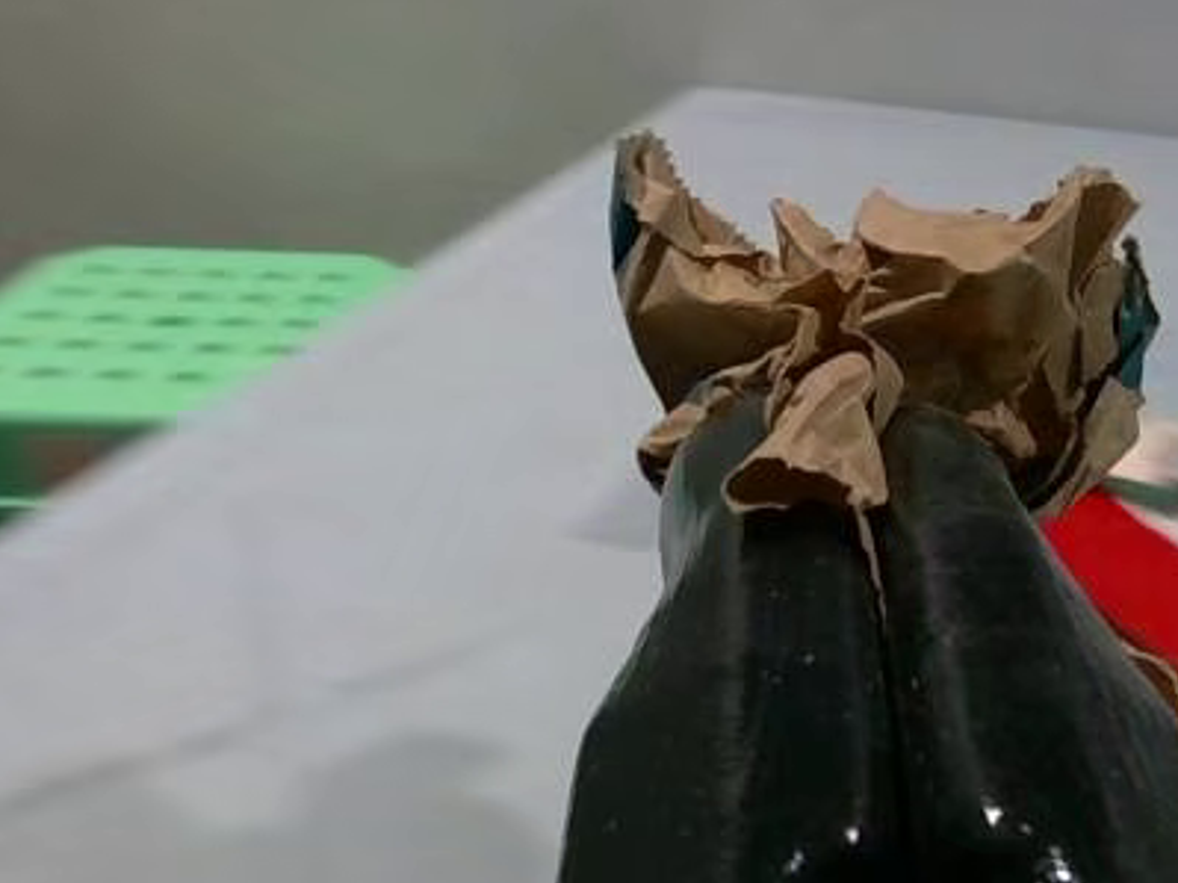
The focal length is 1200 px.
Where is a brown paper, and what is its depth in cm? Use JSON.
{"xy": [975, 317], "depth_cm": 11.3}
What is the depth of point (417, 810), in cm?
21.1
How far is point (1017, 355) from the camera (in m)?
0.117
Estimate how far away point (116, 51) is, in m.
0.912
